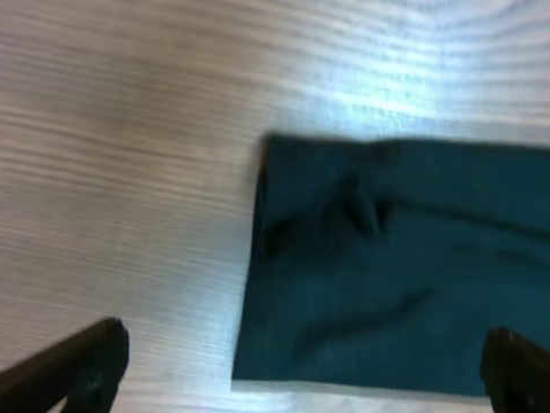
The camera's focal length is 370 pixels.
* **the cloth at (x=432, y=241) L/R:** right
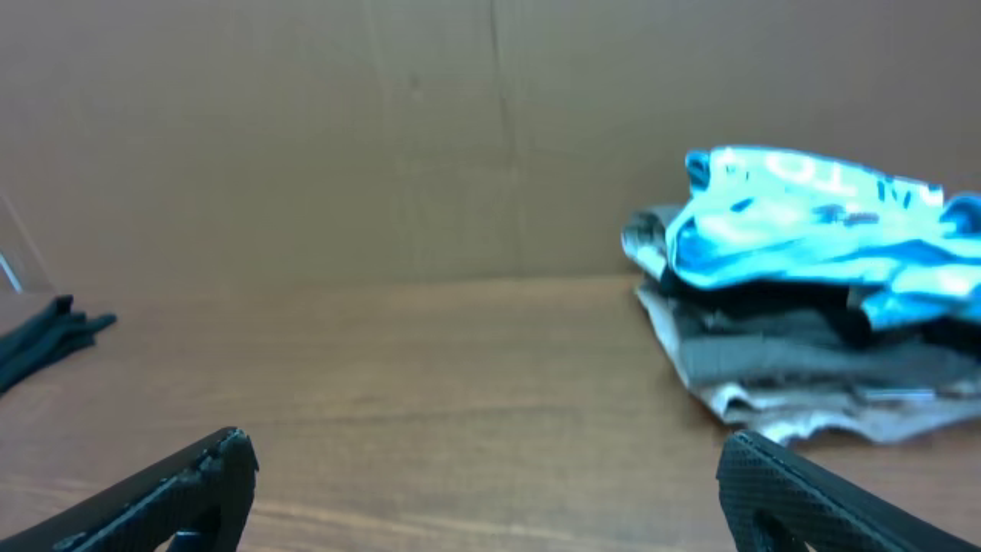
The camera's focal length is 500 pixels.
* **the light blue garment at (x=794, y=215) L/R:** right
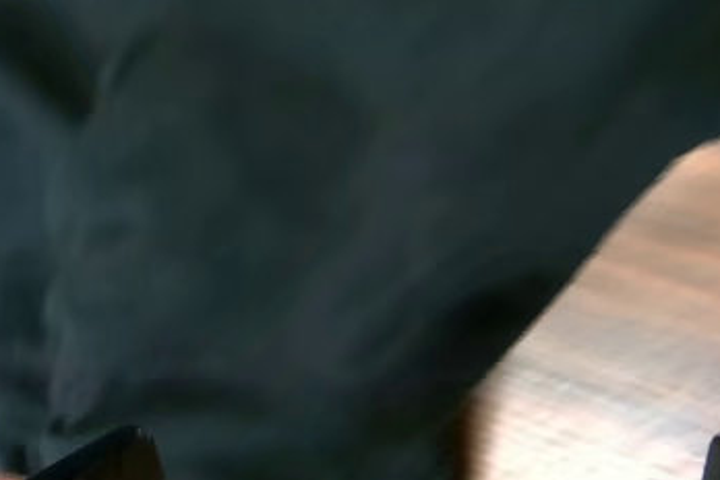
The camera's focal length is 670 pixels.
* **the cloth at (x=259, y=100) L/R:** left
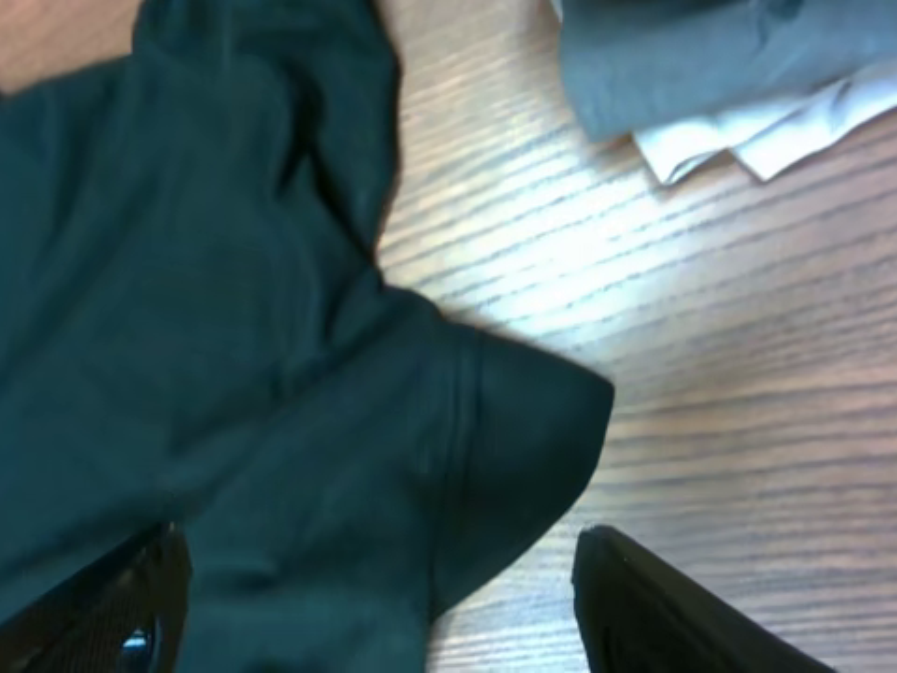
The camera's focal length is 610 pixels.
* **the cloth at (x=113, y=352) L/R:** left
